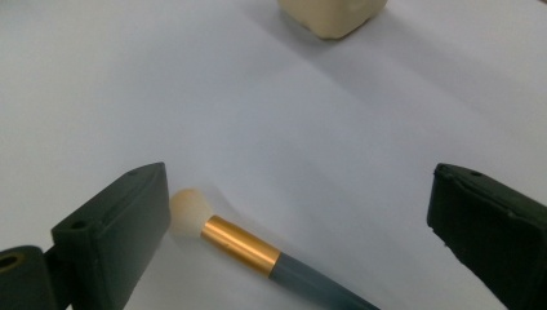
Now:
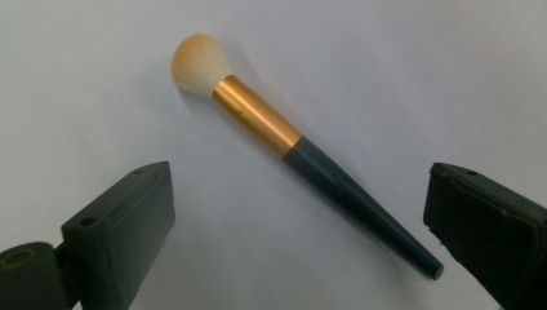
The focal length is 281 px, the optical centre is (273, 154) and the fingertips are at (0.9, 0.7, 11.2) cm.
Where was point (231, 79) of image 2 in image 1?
[214, 219]
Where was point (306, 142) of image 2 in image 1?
[285, 257]
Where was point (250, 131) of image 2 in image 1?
[237, 259]
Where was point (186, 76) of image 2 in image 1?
[177, 226]
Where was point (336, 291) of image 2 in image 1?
out of view
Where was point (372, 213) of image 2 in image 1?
out of view
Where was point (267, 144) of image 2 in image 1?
[253, 267]
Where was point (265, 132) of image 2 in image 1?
[250, 258]
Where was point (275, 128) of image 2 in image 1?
[257, 252]
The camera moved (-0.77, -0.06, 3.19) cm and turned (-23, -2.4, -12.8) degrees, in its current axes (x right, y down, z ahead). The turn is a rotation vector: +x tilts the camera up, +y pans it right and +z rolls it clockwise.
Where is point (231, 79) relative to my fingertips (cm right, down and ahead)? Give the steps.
Same point in image 1: (214, 219)
Lens distortion: small
Corrected for the turn = (214, 219) rotated by (23, 2.4, 12.8) degrees = (226, 92)
Shift in y = 92 - 79 = 13 px
Pixels from centre = 92 - 154 = -62 px
Depth = (focal length × move down - pixels from centre × move ahead) / shift = (281 × (-0.06) - (-62) × 3.19) / 13 = (-16.86 - (-197.78)) / 13 = 180.92 / 13 = 13.9 cm
Right of the camera = (x - centre x) × depth / focal length = (231 - 273) × 13.9 / 281 = -2.1 cm
Down from the camera = (y - centre y) × depth / focal length = (79 - 154) × 13.9 / 281 = -3.7 cm
Offset = (right, down, depth) - fingertips = (-2.1, -3.7, 13.9) - (0.9, 0.7, 11.2) = (-3.0, -4.4, 2.7) cm
Between the fingers? no
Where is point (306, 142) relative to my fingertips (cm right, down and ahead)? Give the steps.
Same point in image 1: (285, 257)
Lens distortion: small
Corrected for the turn = (285, 257) rotated by (23, 2.4, 12.8) degrees = (286, 142)
Shift in x = 286 - 306 = -20 px
Pixels from centre = 286 - 273 = 13 px
Depth = (focal length × move right - pixels from centre × move ahead) / shift = (281 × (-0.77) - 13 × 3.19) / (-20) = (-216.37 - 41.47) / (-20) = -257.84 / (-20) = 12.9 cm
Right of the camera = (x - centre x) × depth / focal length = (306 - 273) × 12.9 / 281 = 1.5 cm
Down from the camera = (y - centre y) × depth / focal length = (142 - 154) × 12.9 / 281 = -0.6 cm
Offset = (right, down, depth) - fingertips = (1.5, -0.6, 12.9) - (0.9, 0.7, 11.2) = (0.6, -1.3, 1.7) cm
Between the fingers? no
